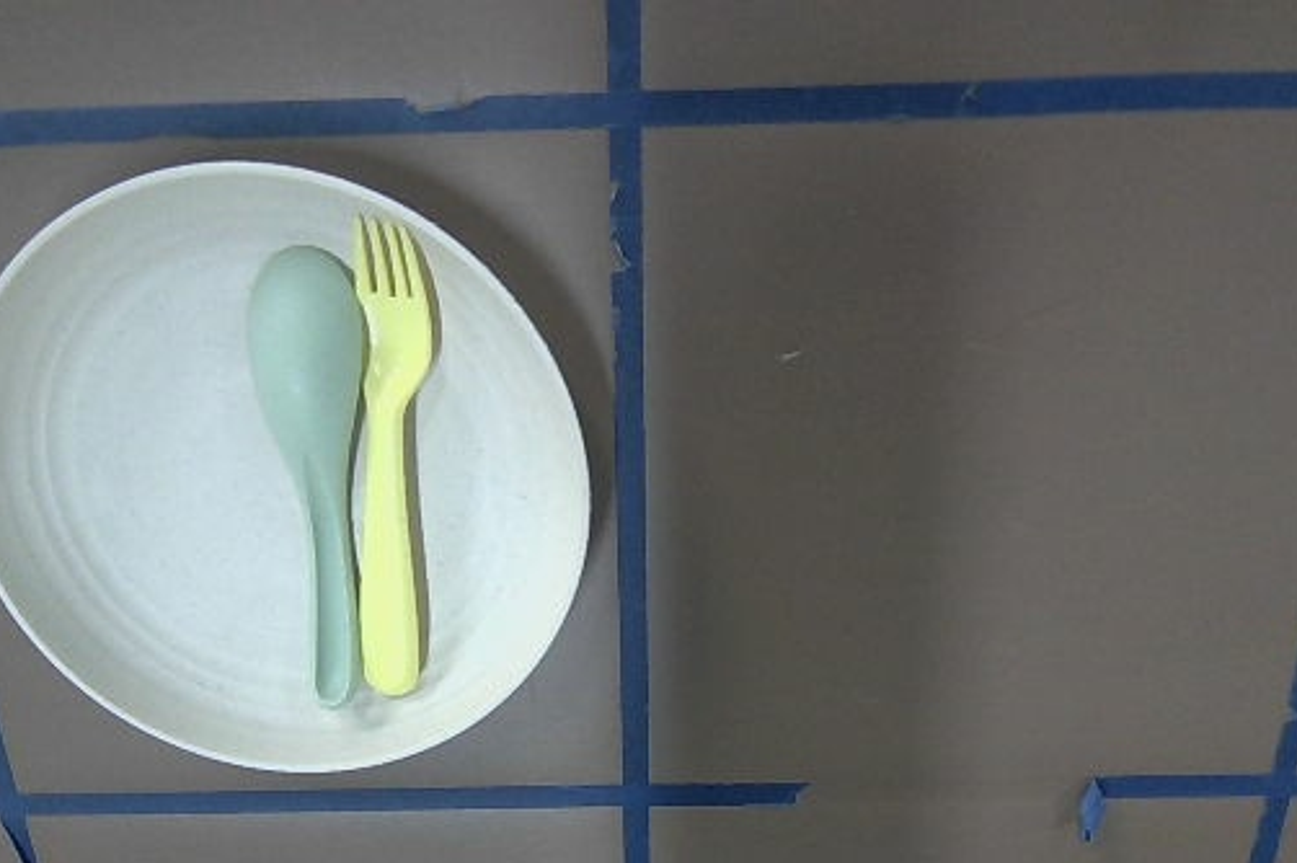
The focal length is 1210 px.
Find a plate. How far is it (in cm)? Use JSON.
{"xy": [122, 489], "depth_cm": 39.9}
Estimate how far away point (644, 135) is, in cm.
36.0
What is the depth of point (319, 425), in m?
0.376
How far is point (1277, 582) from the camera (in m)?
0.414
